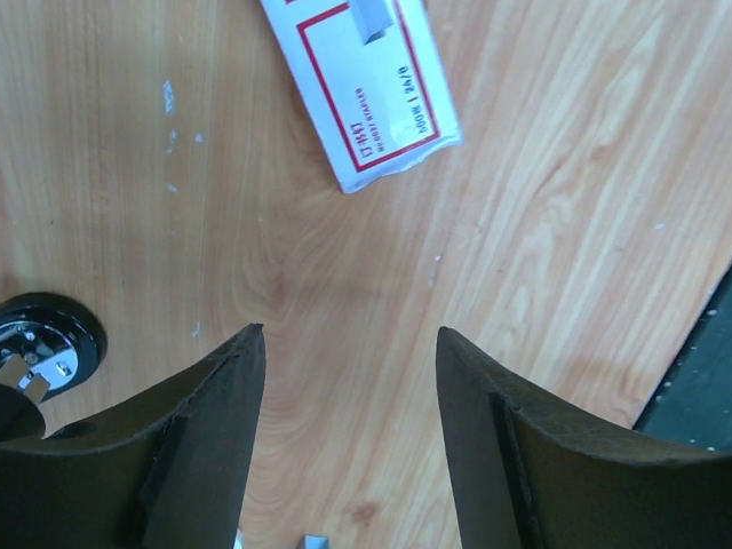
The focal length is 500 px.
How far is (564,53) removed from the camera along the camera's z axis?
0.150m

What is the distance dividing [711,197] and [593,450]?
158 mm

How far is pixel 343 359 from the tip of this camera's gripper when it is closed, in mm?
45

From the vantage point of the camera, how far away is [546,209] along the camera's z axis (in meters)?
0.174

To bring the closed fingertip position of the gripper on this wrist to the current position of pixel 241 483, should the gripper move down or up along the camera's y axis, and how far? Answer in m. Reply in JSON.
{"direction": "down", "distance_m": 0.030}

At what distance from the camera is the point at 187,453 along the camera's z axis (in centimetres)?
7.5

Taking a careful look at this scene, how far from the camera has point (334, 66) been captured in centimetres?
13.1

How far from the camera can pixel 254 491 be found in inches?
8.56

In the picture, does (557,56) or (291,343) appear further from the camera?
(291,343)

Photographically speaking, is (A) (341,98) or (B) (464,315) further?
(B) (464,315)

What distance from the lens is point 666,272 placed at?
0.634ft

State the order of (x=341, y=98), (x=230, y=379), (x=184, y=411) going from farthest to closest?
(x=341, y=98), (x=230, y=379), (x=184, y=411)

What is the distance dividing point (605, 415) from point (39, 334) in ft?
0.758

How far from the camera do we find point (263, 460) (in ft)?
0.688

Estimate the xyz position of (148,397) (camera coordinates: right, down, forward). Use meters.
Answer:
(-0.040, 0.023, 0.089)

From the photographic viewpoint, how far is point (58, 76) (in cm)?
13.4

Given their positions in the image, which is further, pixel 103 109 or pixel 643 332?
pixel 643 332

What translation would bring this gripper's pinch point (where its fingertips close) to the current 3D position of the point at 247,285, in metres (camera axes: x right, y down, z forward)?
(-0.036, -0.015, 0.022)

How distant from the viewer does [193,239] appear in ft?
0.527

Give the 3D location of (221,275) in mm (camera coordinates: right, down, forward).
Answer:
(-50, 0, 168)

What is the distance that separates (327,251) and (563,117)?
88mm

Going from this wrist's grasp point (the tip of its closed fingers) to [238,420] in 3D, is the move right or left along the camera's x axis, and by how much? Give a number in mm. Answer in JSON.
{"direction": "left", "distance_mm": 24}

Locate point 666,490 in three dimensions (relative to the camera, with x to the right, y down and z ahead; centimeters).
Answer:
(2.8, 2.0, 4.6)

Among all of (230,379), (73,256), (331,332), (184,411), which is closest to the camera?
(184,411)

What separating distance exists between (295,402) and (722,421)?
0.201m

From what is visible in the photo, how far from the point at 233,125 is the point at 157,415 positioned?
9.6cm

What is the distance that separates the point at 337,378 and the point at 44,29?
146mm
